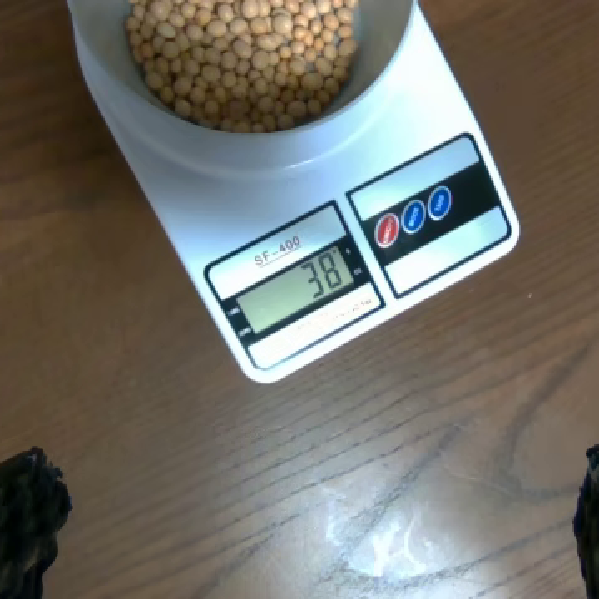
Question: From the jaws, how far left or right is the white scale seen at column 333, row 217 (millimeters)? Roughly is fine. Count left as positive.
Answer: -4

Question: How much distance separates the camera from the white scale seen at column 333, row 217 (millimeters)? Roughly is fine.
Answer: 247

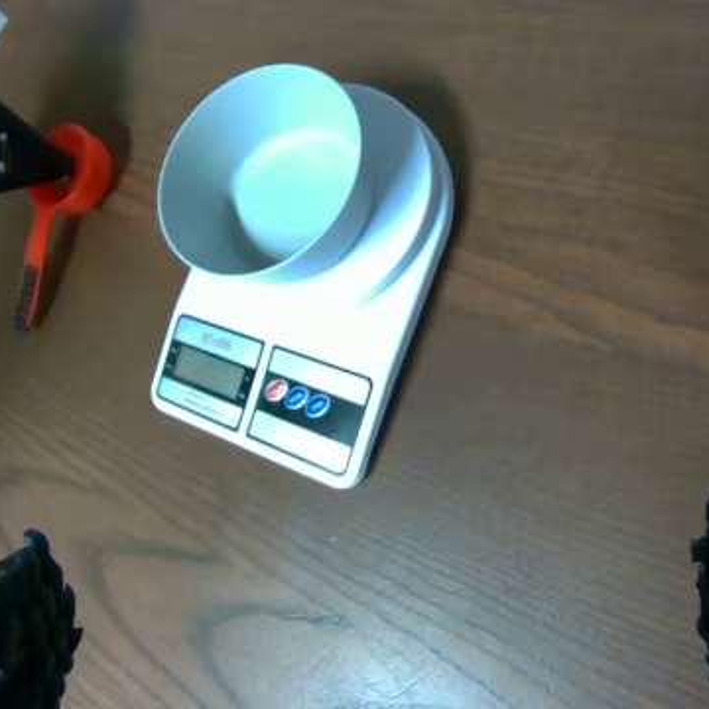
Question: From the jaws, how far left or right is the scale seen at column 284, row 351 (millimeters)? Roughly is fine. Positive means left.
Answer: 47

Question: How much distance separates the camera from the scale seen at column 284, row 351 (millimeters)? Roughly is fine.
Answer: 366

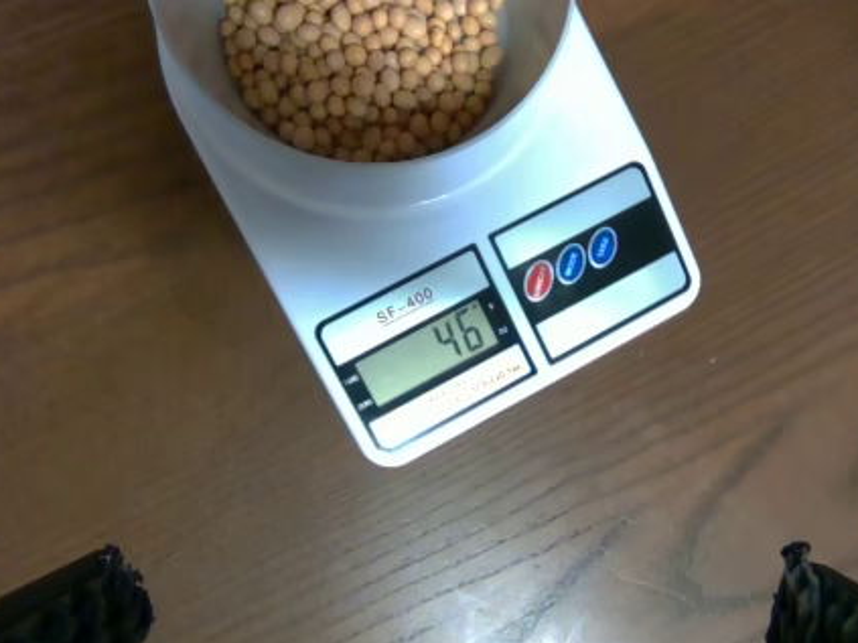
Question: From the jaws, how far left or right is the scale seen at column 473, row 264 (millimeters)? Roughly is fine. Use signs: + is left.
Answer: -4

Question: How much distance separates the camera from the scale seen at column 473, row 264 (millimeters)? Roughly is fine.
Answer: 247

